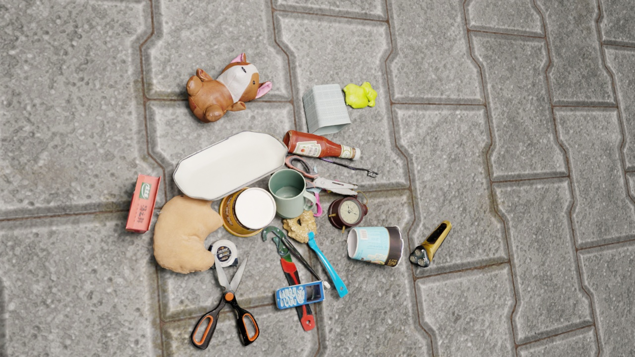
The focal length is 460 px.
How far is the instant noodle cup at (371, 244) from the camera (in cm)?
116.9
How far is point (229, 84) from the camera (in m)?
1.00
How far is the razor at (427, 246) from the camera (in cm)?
127.0
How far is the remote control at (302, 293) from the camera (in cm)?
108.8
